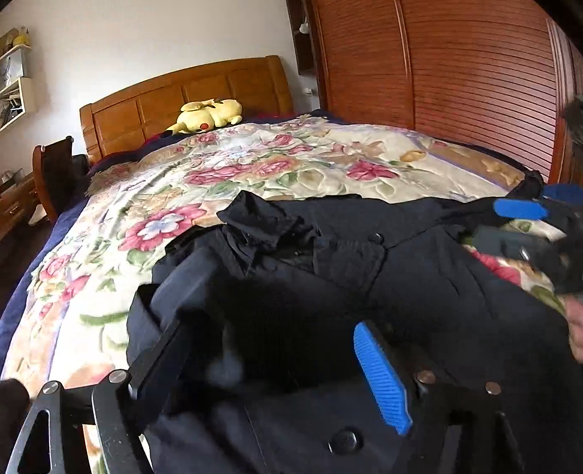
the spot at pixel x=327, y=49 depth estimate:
1.227 meters
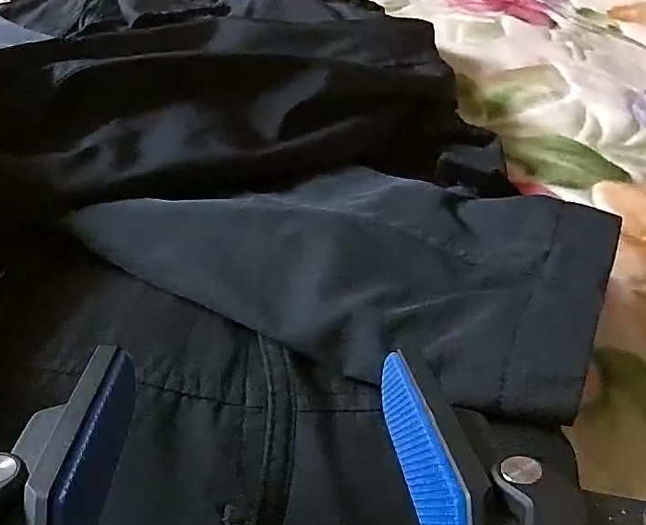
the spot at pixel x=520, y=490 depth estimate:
0.074 meters
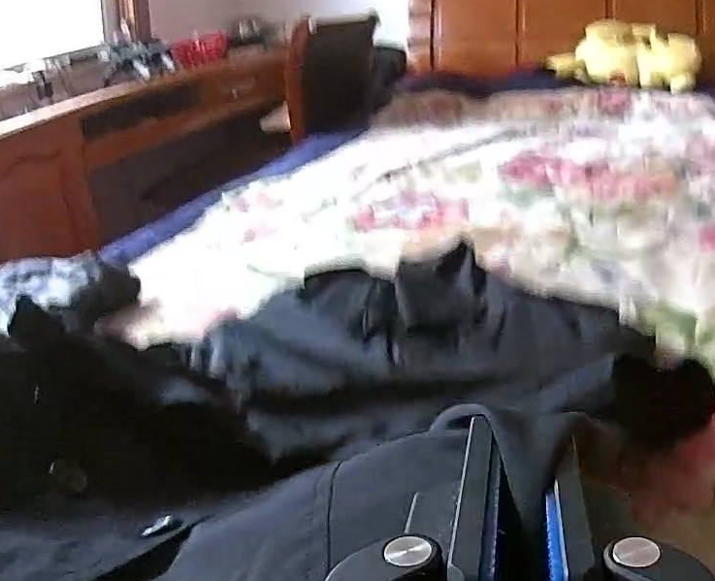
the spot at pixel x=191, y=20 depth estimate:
2.142 meters
